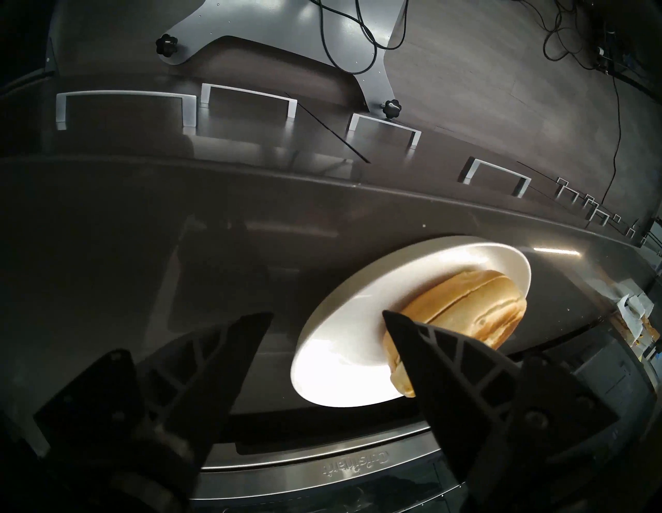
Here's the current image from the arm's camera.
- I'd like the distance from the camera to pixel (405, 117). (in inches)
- About 36.4 inches from the camera.
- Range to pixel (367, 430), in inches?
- Around 8.7 inches.
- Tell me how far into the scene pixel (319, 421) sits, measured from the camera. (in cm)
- Approximately 22.8 centimeters.
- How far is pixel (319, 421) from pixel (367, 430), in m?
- ~0.047 meters
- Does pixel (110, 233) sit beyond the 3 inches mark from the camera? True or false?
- True
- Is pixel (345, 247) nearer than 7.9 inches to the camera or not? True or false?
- True
